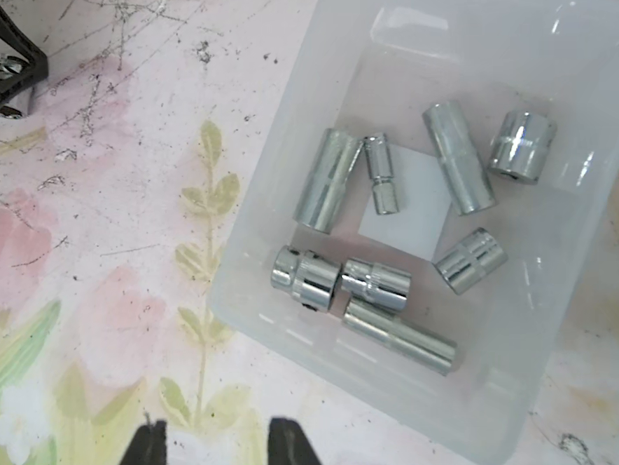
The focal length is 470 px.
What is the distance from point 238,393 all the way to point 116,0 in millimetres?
237

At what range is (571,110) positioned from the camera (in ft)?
0.782

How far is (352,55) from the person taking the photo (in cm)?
25.2

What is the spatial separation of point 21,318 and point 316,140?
214 mm

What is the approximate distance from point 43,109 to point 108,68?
0.182ft

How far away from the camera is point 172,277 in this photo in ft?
0.870

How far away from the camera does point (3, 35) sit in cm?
23.2

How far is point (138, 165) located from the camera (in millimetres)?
270

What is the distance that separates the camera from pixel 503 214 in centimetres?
24.1

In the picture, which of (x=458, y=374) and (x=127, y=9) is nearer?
(x=458, y=374)

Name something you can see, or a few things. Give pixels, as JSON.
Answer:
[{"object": "clear frosted plastic storage box", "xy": [293, 146]}]

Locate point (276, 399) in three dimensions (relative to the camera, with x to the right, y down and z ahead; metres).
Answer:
(-0.020, 0.079, 0.254)

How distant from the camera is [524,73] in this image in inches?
9.51

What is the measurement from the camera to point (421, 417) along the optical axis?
24.2 cm

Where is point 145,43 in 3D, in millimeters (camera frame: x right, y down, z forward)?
(-103, -110, 273)

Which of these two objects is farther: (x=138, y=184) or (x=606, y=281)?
(x=138, y=184)

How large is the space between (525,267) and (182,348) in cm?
17.4
